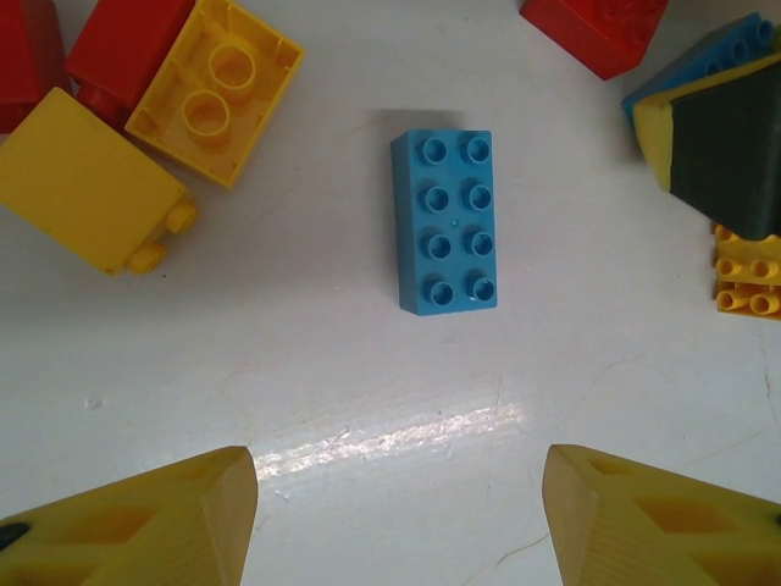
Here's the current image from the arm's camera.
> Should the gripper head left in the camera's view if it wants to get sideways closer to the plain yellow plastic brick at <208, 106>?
yes
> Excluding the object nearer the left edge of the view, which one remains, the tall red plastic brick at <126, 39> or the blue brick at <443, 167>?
the blue brick
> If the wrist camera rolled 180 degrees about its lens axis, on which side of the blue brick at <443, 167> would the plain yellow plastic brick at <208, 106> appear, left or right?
right
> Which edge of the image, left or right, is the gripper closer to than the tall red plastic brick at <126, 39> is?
right
